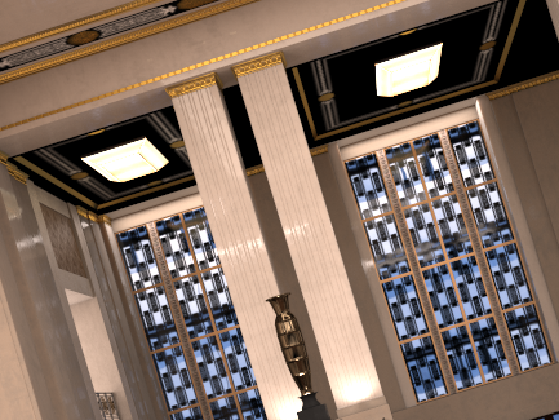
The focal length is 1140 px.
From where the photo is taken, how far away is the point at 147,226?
24541 millimetres

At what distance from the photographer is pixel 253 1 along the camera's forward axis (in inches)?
677

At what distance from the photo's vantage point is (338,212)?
928 inches

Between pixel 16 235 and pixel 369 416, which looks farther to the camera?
pixel 16 235

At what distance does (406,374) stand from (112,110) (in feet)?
29.0

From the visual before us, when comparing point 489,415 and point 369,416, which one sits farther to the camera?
point 489,415

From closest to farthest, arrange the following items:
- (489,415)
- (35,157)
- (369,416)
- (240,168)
1. (369,416)
2. (240,168)
3. (35,157)
4. (489,415)

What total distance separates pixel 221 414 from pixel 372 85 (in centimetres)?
761

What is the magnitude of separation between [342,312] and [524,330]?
8.13m

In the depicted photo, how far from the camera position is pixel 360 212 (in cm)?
2416

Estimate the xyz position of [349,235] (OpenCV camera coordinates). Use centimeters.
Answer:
(143, 54, 2348)

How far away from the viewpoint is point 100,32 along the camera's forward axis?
55.5ft

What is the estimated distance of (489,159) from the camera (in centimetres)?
2406

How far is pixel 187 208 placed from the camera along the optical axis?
24.5 meters

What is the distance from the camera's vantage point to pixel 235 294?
54.9 ft

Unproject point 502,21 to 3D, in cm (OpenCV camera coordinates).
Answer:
(375, -312, 1960)

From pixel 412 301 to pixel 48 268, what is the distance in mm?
8167

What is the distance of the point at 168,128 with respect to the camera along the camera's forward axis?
19912mm

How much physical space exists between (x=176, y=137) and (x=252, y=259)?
4517mm

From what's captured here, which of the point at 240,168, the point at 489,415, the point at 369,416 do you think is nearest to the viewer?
the point at 369,416

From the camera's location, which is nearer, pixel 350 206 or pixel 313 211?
pixel 313 211

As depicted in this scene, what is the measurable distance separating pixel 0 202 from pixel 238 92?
4.10 m

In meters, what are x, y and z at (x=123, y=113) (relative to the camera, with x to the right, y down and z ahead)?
(-2.37, -1.44, 17.82)
